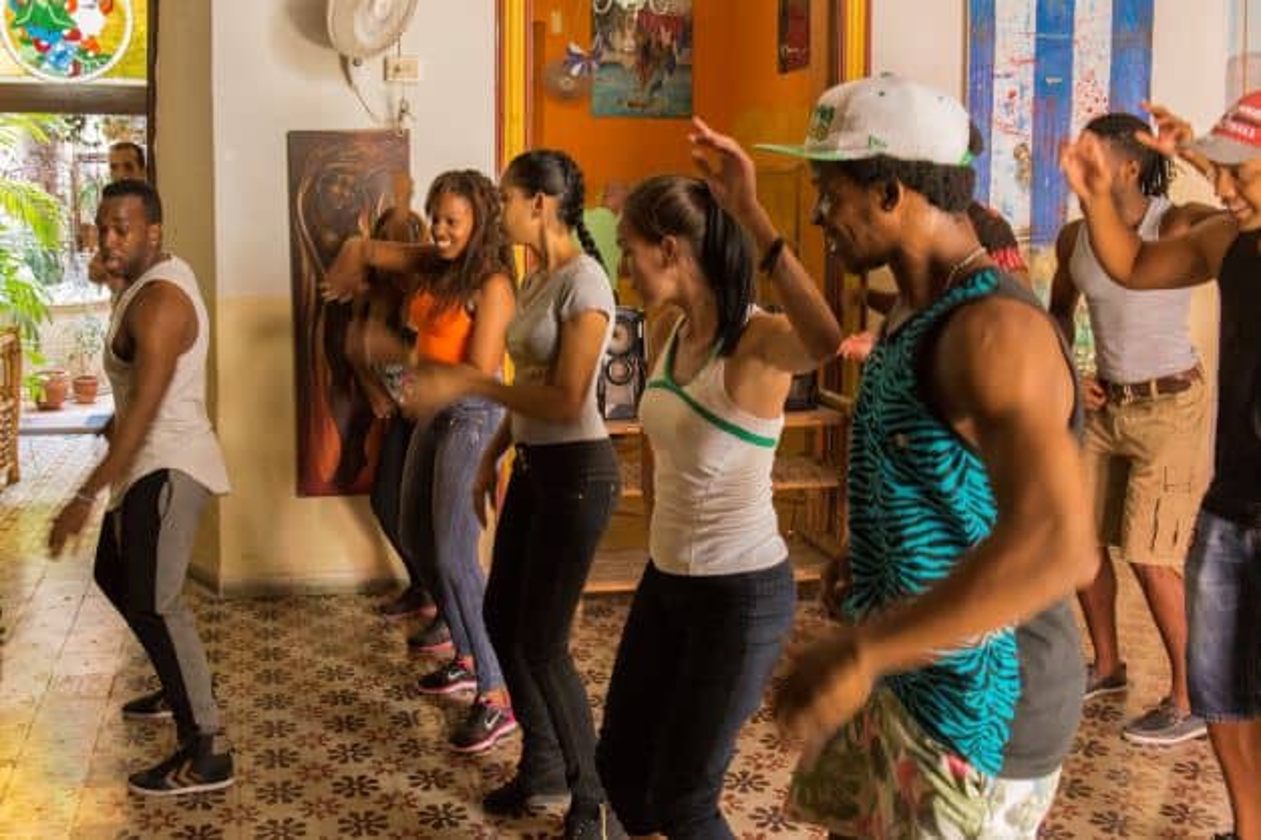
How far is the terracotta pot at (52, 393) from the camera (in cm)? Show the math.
Opposite edges: (52, 370), (52, 411)
Real size ~ 30.1 cm
Size in the image = 411 - 370 = 41 px
Focal length ~ 1490 px
Distance = focal length * real size / size in the image = 1490 * 30.1 / 41 = 1093.9 cm
